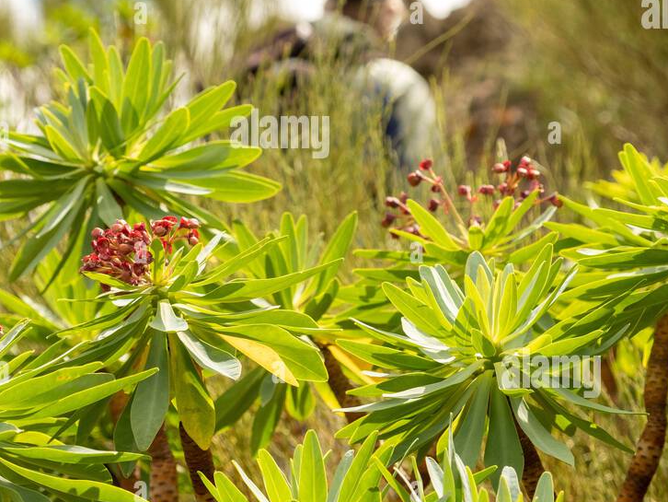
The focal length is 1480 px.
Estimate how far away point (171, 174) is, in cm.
124.2
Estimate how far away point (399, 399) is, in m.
1.029
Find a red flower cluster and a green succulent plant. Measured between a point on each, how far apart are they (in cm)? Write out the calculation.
Red flower cluster: at (508, 185), depth ≈ 122.2 cm
Green succulent plant: at (116, 154), depth ≈ 122.9 cm
Difference across the image ≈ 32.6 cm
Depth difference = 122.9 - 122.2 = 0.7 cm
Total distance = √(difference across the image² + depth difference²) = √(32.6² + 0.7²) = 32.6 cm
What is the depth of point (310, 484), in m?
0.976
